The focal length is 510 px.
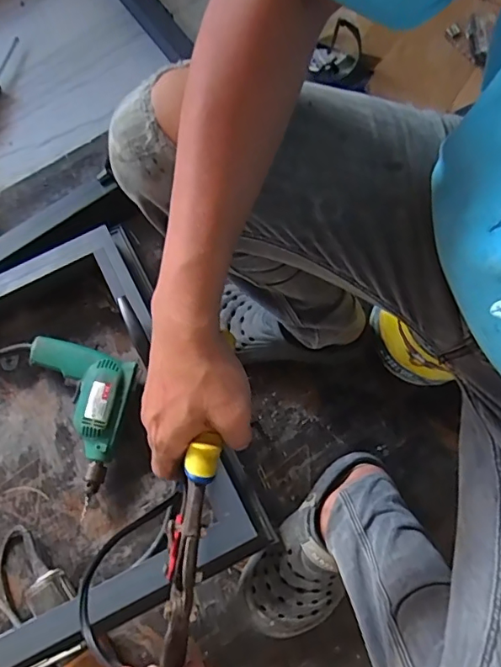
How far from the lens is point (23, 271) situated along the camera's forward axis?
71.6 cm

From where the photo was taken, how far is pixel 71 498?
2.347 feet

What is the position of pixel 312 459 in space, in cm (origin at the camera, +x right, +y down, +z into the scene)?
(8.9, 18.5, 74.9)

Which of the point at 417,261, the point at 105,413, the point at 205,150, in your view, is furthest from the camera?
the point at 105,413

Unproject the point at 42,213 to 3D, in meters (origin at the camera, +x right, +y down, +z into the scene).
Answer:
(-0.318, -0.183, 0.759)

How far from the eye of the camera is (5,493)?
2.328 ft

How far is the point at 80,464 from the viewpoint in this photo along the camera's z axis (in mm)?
727

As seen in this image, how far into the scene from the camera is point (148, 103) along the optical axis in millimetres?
374

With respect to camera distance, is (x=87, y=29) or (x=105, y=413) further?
(x=87, y=29)

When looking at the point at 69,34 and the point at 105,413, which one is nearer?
the point at 105,413

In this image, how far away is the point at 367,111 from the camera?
423 millimetres

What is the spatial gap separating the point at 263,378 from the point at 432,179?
1.365 ft

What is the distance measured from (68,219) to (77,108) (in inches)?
9.39

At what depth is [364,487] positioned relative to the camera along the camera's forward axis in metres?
0.636

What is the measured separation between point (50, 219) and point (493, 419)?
642mm

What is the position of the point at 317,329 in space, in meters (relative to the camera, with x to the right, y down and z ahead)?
(0.082, -0.005, 0.649)

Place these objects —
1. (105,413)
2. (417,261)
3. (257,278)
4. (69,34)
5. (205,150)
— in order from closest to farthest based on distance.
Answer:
1. (205,150)
2. (417,261)
3. (257,278)
4. (105,413)
5. (69,34)

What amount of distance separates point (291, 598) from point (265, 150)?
553 mm

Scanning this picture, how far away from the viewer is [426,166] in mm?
430

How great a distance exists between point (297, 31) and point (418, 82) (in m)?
0.693

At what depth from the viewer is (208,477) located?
0.347m

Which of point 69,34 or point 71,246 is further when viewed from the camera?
point 69,34

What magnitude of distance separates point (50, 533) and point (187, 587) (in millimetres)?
459
